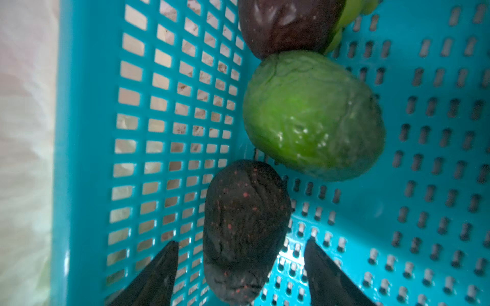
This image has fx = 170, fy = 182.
Q: From the fingertips, how far forward (along the gripper axis) is the bumpy green fruit at pixel (314, 121)?
A: 0.4 inches.
Q: Using the camera on the wrist, should the hand be nudged up or down to point right at the bumpy green fruit at pixel (314, 121)?
A. down B. up
A: B. up
Q: State the distance between the gripper fingertips and the dark bumpy fruit at pixel (247, 212).
A: 0.8 inches.
Q: Right or left: which way to slide the gripper toward the bumpy green fruit at pixel (314, 121)?
A. left B. right
A: B. right
